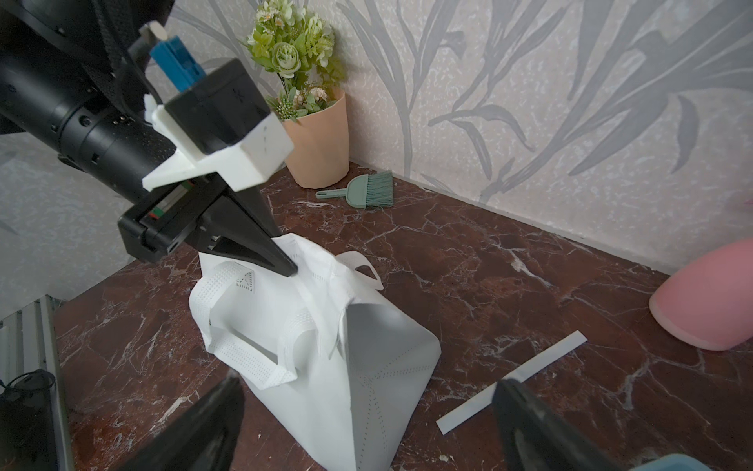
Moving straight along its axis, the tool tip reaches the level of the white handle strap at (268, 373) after 10cm.
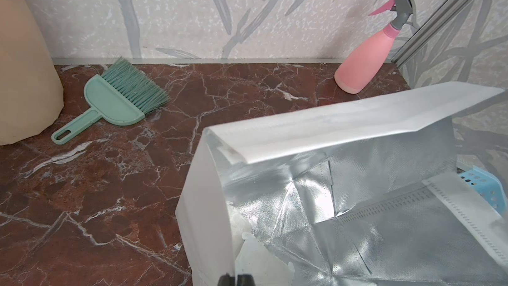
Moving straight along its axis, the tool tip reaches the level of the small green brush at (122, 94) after 35cm.
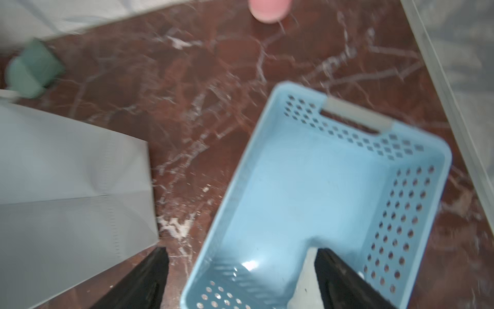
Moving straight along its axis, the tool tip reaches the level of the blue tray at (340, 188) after 17cm.
